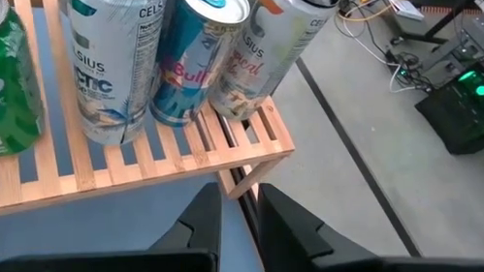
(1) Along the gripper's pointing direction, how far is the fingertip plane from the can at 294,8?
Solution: approx. 15.0 centimetres
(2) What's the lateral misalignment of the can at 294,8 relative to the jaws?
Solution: right by 4.6 centimetres
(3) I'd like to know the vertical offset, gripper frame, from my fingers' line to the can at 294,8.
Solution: up by 6.9 centimetres
